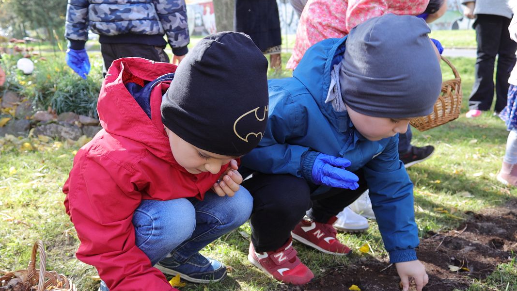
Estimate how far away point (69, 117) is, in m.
4.449
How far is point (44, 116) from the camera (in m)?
4.457
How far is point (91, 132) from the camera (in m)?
4.383
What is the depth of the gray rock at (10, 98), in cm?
464.1
